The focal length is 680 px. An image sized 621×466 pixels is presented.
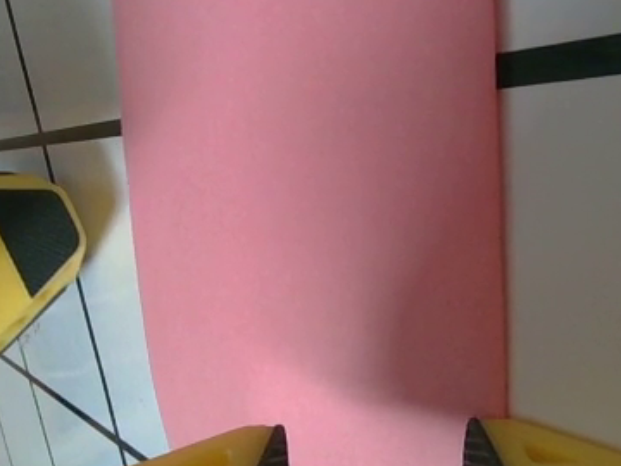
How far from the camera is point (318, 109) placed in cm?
10.1

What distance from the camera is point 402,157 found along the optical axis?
0.090 metres

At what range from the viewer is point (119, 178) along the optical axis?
0.171 m

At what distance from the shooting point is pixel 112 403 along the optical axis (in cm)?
22.5

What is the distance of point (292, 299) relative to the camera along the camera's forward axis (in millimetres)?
120

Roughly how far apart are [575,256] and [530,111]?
1.7 centimetres

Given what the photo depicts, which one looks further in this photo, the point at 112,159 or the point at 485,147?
the point at 112,159

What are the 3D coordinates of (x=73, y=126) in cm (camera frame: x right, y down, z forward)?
(-6.3, -2.9, 18.7)

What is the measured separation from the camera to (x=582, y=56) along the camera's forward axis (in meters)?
0.067

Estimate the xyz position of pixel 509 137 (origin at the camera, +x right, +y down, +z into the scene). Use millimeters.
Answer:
(23, -11, 77)

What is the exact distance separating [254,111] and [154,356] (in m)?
0.090

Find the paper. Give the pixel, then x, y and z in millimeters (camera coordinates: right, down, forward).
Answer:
[313, 95], at (0, -21, 102)

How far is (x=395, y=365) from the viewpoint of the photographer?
10.2cm

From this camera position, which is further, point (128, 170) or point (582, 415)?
point (128, 170)

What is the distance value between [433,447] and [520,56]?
0.059m

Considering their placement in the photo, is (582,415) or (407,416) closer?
(582,415)

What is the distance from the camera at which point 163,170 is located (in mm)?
148

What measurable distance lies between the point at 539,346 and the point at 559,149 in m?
0.025
